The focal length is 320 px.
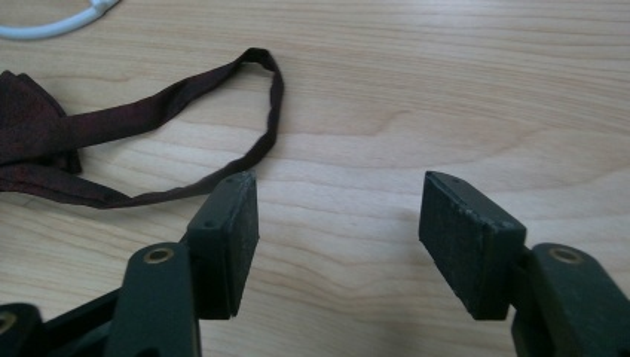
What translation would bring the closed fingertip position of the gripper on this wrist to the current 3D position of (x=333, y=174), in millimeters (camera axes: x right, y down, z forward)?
(-1, -10, 20)

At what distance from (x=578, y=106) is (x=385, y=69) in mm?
77

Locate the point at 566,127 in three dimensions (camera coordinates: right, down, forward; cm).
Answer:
(9.9, -2.0, 12.5)

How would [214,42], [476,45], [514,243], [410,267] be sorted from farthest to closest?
1. [214,42]
2. [476,45]
3. [410,267]
4. [514,243]

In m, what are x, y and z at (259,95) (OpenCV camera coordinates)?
(-0.025, -0.038, 0.148)

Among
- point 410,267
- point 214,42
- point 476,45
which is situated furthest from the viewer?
point 214,42

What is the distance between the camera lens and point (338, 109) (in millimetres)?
141

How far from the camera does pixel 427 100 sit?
136 millimetres

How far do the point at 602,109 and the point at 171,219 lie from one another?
0.180m

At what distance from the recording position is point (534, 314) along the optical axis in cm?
6.4

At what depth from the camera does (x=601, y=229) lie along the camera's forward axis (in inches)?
4.47

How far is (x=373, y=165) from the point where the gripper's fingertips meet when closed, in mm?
28

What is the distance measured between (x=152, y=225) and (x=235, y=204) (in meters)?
0.078

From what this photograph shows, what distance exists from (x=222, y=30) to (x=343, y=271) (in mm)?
131

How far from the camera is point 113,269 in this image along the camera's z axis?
0.442ft

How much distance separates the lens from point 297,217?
0.425 ft

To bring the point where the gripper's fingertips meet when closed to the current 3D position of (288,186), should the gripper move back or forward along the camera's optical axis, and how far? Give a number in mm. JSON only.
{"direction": "forward", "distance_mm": 21}

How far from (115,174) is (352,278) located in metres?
0.116

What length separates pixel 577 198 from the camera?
0.385 ft

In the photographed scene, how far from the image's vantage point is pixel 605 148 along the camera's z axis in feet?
0.396

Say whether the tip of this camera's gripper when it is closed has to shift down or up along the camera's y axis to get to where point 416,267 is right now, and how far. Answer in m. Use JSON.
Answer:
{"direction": "down", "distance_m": 0.024}

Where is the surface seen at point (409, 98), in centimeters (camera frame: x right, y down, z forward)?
(4.1, -3.4, 13.7)

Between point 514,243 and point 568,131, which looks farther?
point 568,131

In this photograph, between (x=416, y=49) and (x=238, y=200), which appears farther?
(x=416, y=49)

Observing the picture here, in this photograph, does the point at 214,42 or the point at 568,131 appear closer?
the point at 568,131

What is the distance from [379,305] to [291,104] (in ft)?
0.296

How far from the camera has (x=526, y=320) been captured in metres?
0.066
